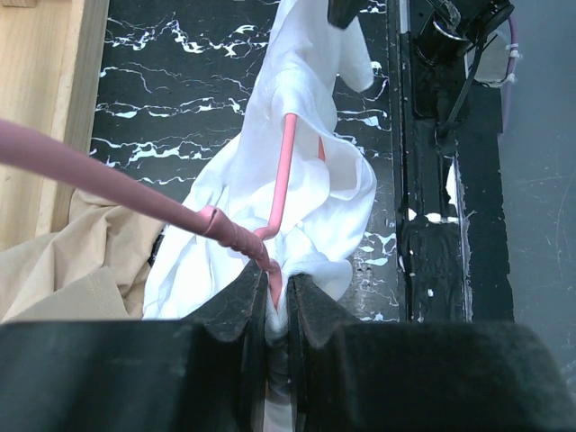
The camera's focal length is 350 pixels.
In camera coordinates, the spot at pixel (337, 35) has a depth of 18.4 cm.
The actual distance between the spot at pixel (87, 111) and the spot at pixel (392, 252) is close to 41.1 cm.
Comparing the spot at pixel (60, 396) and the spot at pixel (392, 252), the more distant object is the spot at pixel (392, 252).
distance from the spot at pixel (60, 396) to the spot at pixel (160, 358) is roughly 0.9 cm
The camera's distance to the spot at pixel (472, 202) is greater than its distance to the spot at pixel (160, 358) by 39.6 cm.
